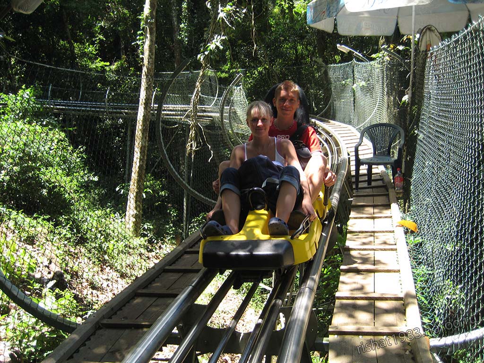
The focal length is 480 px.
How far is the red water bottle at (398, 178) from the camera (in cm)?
578.1
